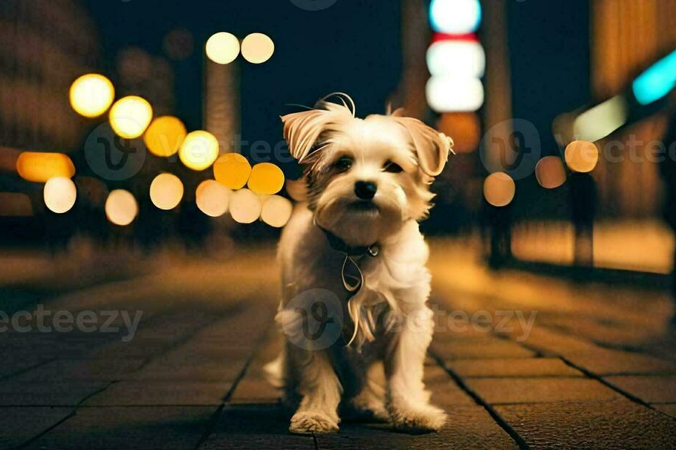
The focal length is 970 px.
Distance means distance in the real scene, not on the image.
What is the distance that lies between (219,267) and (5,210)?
62.0ft

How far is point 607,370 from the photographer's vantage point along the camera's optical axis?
5.82m

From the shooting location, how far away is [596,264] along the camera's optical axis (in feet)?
53.5

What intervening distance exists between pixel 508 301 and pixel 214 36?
8769 millimetres

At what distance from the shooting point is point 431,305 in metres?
10.8

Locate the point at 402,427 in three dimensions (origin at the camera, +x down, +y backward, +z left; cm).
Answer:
(86, -418, -28)

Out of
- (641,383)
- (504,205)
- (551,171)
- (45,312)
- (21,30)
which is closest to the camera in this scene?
(641,383)

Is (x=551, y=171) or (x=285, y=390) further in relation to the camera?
(x=551, y=171)

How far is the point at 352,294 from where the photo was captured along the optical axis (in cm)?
419

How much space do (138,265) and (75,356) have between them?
14.5 m

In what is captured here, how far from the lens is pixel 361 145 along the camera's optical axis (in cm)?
408

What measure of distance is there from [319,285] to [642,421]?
1.55 meters

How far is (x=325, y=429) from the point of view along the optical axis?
4165mm

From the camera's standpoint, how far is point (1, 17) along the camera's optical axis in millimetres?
53542

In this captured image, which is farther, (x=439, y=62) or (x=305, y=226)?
(x=439, y=62)

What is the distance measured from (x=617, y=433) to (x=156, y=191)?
852 inches

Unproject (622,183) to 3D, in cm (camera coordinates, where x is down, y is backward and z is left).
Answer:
(-217, -4980, -1472)

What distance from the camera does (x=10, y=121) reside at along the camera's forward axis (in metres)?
54.1

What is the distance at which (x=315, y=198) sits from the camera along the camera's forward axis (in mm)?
4285

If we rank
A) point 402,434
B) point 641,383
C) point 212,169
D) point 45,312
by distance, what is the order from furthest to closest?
point 212,169
point 45,312
point 641,383
point 402,434

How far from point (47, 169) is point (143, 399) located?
2020 inches

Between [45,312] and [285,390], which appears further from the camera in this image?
[45,312]

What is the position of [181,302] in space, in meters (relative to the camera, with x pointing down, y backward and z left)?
(0.91, -11.57, 1.84)
